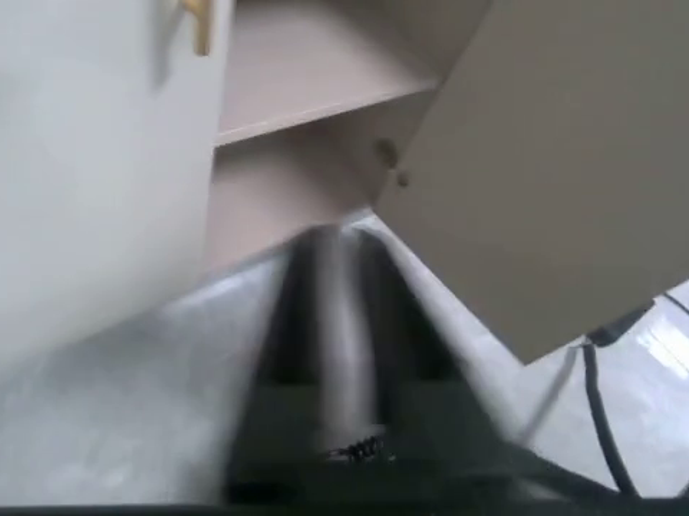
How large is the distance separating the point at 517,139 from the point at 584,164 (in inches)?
3.63

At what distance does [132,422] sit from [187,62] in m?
0.537

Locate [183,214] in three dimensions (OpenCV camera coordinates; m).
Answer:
(-0.161, -0.043, 0.453)

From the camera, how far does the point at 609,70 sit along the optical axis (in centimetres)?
53.0

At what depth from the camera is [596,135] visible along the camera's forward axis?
1.847ft

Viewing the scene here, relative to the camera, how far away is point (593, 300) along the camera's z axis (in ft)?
2.098

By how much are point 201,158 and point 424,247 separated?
1.662 feet

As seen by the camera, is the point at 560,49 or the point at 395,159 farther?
the point at 395,159

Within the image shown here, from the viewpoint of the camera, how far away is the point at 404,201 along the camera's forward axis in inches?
33.08

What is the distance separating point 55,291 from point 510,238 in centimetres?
58.8

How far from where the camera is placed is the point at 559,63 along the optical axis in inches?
22.27

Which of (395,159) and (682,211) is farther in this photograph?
(395,159)

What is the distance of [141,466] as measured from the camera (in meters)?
0.627

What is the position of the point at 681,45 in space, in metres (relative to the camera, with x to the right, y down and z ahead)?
(0.325, -0.206, 0.477)

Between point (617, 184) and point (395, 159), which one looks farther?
point (395, 159)

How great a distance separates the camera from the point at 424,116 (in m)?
0.741

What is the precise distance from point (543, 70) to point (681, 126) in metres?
0.160

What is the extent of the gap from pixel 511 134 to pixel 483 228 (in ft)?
0.493

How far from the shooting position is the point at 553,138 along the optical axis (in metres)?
0.600

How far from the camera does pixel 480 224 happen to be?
731 millimetres

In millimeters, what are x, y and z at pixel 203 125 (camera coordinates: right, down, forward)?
(-120, -113, 388)
